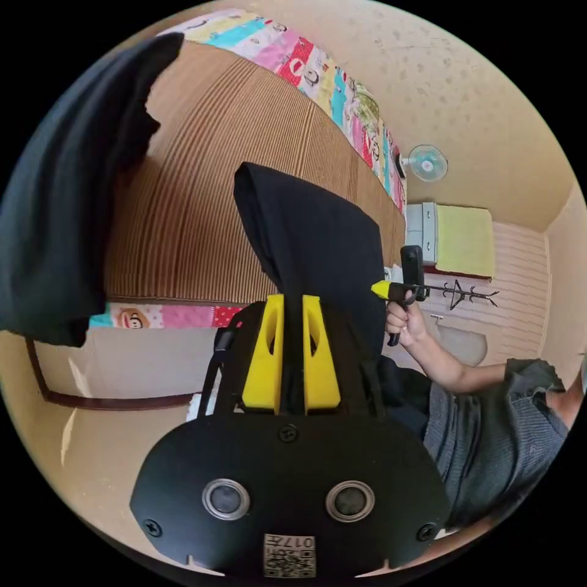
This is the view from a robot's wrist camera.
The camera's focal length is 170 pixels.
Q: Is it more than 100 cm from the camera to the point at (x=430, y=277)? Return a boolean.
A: true
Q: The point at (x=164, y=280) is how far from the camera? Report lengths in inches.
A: about 10 in
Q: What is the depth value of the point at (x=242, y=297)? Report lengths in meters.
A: about 0.38 m
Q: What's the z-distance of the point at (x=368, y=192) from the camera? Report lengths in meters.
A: about 0.74 m
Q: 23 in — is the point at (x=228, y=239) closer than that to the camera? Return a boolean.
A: true
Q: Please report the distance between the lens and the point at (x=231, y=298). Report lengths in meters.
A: about 0.36 m
